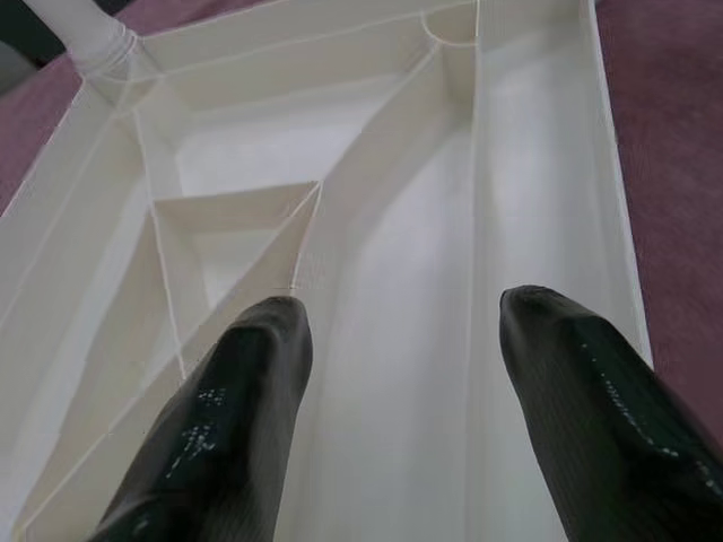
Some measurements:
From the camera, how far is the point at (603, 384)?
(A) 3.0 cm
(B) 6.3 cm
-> (B) 6.3 cm
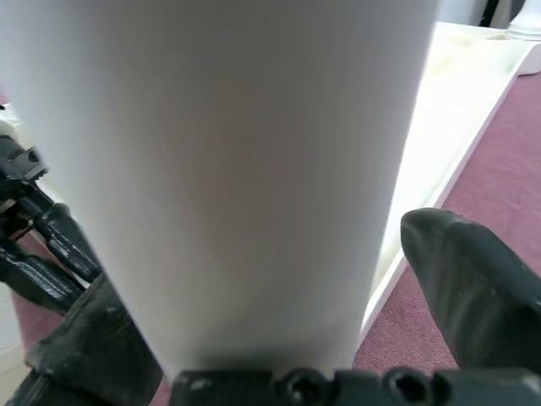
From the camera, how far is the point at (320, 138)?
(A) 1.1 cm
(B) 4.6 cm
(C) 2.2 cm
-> (B) 4.6 cm
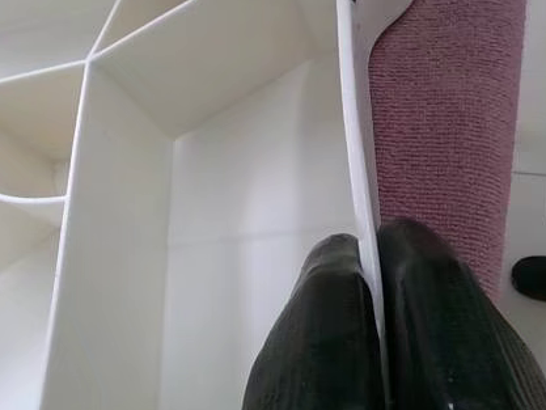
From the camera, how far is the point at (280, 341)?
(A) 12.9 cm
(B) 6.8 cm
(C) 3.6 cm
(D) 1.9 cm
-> (B) 6.8 cm
